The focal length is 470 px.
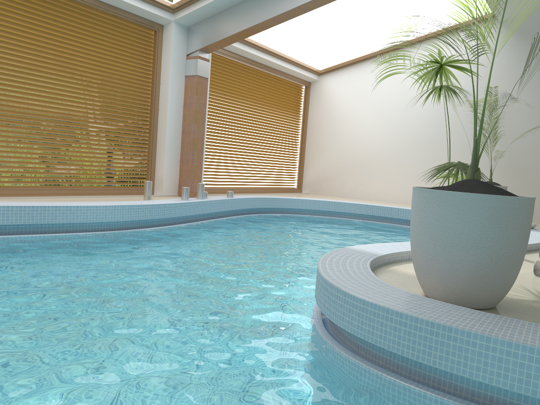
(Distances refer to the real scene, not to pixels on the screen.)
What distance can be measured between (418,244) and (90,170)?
6.26 metres

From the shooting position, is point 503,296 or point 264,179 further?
point 264,179

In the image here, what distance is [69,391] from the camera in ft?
6.19

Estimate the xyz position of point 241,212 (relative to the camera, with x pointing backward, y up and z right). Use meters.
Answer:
(-8.63, -0.19, -0.53)

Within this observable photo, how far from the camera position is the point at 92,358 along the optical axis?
219cm

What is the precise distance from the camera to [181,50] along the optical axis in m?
8.34

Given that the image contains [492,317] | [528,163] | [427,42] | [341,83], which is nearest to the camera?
[492,317]

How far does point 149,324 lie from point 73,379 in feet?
2.42

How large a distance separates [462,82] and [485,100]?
875 cm

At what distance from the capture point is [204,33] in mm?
8203

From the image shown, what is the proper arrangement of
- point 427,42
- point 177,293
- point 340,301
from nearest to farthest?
point 340,301 < point 177,293 < point 427,42

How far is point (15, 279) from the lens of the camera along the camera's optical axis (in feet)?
11.1

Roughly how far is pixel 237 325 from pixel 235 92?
8.38 m

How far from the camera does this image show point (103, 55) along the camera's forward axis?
7.63m

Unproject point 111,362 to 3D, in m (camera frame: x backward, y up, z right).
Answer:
(-2.17, -0.74, -0.74)

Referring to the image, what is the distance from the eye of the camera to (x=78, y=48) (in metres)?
7.24

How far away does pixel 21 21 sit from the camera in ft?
21.3

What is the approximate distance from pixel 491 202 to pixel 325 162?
33.3ft

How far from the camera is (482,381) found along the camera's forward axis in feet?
6.43

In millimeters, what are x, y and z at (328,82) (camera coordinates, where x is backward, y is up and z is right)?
(-12372, 3174, 1556)

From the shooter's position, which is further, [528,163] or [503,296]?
[528,163]

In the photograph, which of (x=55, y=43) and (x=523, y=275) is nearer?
(x=523, y=275)

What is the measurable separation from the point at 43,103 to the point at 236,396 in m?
6.32
